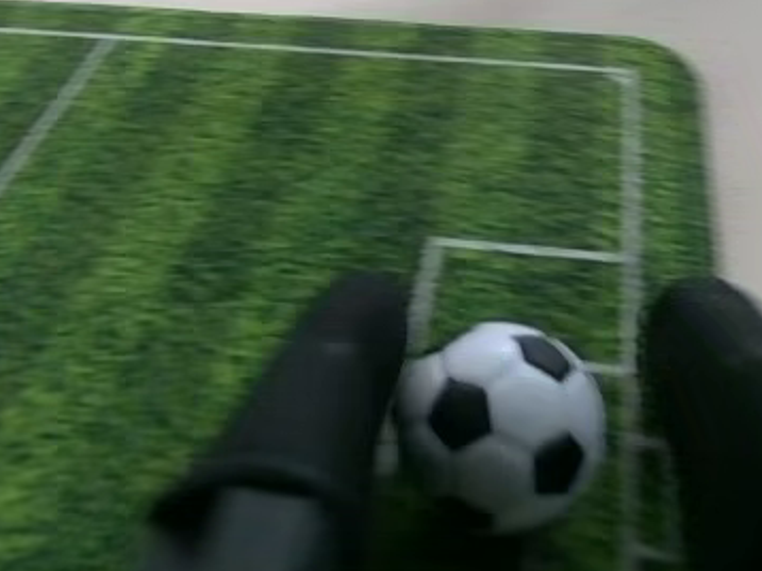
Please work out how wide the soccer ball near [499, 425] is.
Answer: Approximately 2.7 cm.
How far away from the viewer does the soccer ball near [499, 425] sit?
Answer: About 10.0 cm from the camera.
